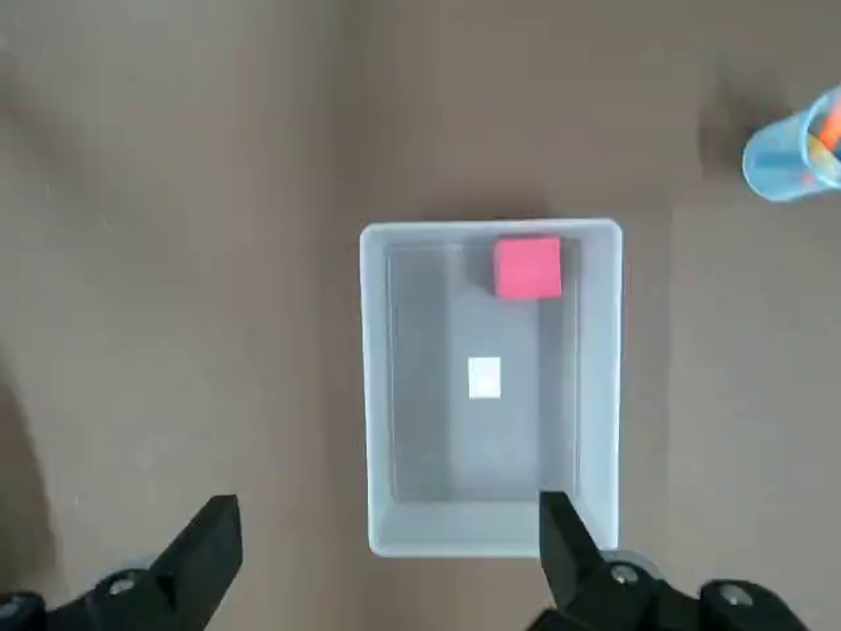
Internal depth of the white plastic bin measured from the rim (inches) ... 3.8
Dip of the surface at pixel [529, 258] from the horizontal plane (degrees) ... 3
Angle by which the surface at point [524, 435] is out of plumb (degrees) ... 90
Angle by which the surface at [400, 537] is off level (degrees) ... 87
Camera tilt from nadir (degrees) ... 5
